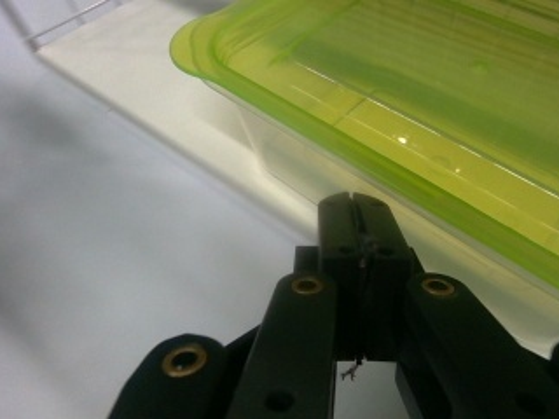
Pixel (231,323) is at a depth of 5 inches.
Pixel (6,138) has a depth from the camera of 7 inches.
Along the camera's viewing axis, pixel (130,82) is 7 inches out.
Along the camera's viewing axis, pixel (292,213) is 5 inches out.
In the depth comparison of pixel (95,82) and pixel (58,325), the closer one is pixel (58,325).
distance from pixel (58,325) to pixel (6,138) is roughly 4 inches
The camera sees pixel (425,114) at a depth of 7 inches.
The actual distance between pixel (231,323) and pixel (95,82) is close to 5 inches.
